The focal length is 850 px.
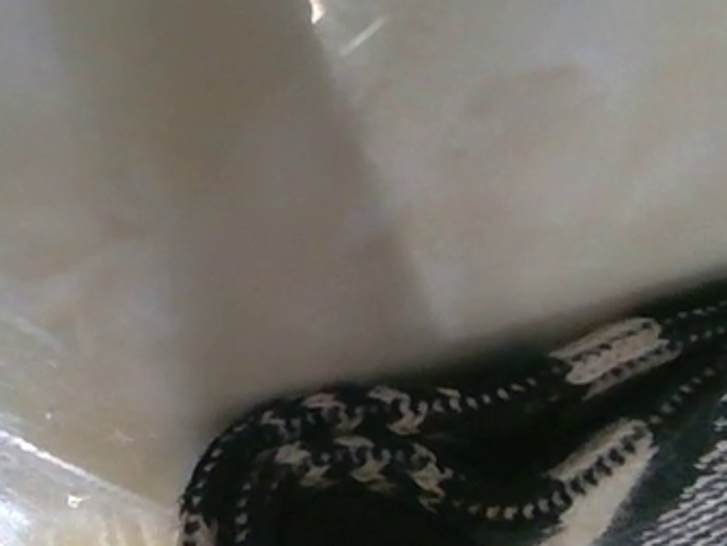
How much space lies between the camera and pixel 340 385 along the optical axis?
0.075m

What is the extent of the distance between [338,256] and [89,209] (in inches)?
0.74

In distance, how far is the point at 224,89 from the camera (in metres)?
0.045

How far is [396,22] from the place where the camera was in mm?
46

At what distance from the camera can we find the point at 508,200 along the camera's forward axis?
0.203ft

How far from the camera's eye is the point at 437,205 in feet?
0.195

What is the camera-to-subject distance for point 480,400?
0.078 m

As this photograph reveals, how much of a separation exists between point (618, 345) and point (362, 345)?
25 mm

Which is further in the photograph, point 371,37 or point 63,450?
point 63,450

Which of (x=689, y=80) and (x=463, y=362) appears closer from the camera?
(x=689, y=80)

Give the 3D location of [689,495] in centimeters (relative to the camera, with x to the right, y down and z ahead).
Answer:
(3.5, 2.4, 9.6)

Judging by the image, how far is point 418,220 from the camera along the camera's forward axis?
0.060m

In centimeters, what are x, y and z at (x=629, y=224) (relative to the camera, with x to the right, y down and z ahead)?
(2.1, -0.4, 7.0)

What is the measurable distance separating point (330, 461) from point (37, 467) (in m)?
0.025

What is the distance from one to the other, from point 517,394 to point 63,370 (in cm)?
4.1

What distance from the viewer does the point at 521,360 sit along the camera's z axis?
3.24 inches

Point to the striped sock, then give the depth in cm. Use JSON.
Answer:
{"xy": [702, 424], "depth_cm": 8.5}

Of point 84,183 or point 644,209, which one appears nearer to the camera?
point 84,183
